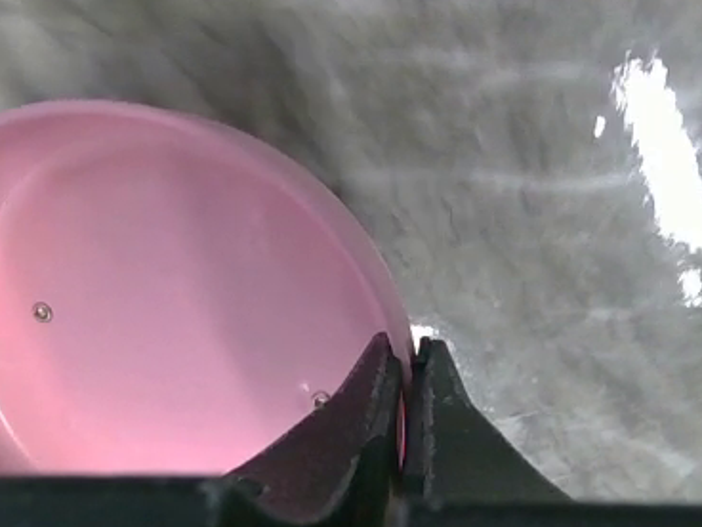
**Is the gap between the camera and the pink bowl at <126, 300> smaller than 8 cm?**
no

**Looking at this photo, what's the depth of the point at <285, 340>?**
15.9 cm

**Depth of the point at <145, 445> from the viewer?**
17.4 cm

